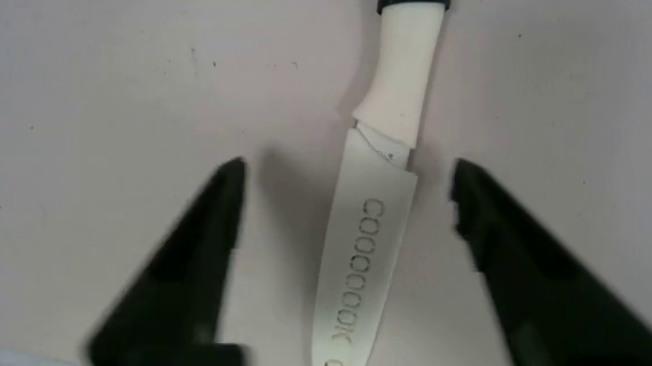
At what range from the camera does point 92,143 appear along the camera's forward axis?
0.453 feet

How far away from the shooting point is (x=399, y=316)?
0.143 meters

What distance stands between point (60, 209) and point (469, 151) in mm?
155

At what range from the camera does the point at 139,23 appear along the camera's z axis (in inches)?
5.15

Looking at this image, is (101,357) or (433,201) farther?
(433,201)

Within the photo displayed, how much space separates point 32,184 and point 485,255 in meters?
0.162

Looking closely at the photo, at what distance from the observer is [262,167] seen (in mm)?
136

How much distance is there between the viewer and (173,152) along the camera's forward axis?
0.449 feet

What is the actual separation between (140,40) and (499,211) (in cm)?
13.0

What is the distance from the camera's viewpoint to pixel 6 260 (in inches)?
5.78

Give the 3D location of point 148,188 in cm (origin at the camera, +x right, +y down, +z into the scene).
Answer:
(-6.7, 0.2, 13.9)

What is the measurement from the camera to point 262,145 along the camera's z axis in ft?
0.443

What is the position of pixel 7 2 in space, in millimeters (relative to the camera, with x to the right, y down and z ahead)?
(-114, -65, 132)

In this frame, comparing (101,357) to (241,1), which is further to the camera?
(241,1)

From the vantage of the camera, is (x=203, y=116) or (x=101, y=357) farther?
(x=203, y=116)

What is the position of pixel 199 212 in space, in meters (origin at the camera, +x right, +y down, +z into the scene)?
(-0.032, 0.008, 0.095)

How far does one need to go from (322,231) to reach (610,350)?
0.296 feet

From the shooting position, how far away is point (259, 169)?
13.6 cm

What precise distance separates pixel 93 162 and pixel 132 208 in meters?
0.022

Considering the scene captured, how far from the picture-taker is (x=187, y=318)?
7.0 cm

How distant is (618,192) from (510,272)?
75 millimetres
